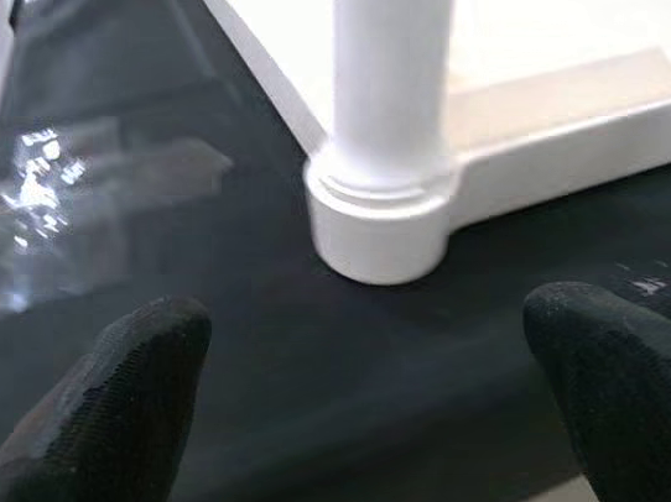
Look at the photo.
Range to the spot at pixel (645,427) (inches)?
That's 2.7 in.
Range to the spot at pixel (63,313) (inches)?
That's 7.8 in.
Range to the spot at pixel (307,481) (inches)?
That's 6.1 in.
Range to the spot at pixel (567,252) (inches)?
That's 8.4 in.
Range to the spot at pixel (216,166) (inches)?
That's 10.5 in.
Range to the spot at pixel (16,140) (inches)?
That's 11.4 in.
